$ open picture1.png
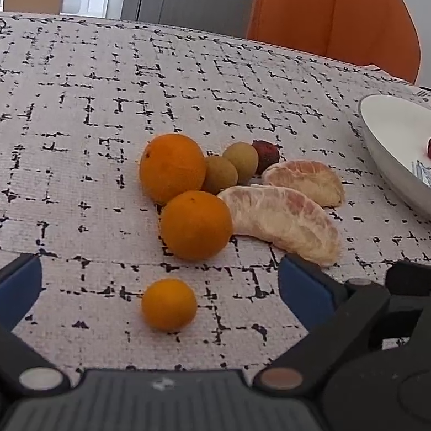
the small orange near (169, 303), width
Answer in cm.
2.6 centimeters

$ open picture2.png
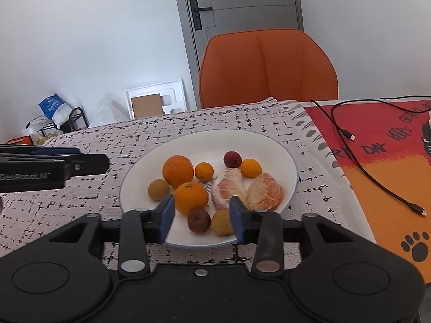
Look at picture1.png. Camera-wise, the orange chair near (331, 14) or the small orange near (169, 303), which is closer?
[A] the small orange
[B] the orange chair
[A]

